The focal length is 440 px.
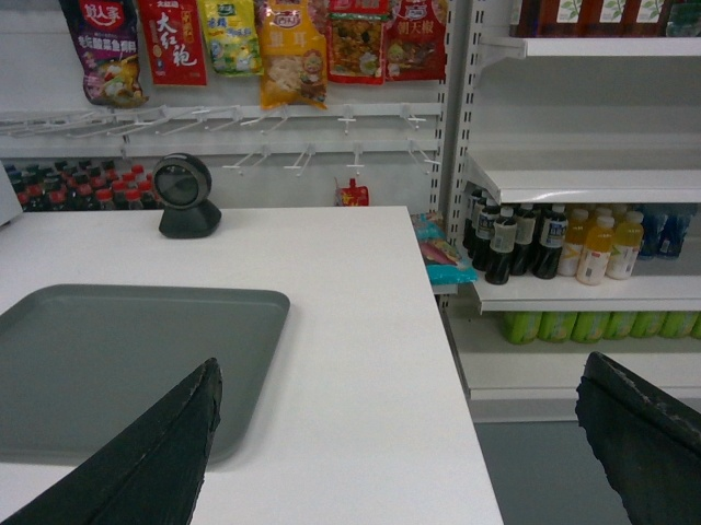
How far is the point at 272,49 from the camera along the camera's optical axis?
106.2 centimetres

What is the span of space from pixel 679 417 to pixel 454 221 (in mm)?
1301

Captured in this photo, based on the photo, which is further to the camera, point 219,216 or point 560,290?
point 560,290

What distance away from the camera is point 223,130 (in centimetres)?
120.3

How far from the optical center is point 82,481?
6.5 cm

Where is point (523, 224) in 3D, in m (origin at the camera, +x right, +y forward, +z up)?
(0.425, 1.118, 0.119)

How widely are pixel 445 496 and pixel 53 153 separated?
1.35m

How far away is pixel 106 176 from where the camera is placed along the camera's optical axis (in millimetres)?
1201

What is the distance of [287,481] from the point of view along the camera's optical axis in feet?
1.15

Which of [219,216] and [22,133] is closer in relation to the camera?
[219,216]

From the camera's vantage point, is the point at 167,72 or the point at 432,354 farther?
the point at 167,72

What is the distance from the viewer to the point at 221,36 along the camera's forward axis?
1051 millimetres

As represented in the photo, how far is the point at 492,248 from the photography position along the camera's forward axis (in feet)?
3.71

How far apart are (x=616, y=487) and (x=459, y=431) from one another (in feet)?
1.07

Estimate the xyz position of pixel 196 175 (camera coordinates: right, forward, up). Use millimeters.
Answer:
(-256, 700, 153)

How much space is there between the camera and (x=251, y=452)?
1.224ft

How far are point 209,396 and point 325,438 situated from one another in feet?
1.05

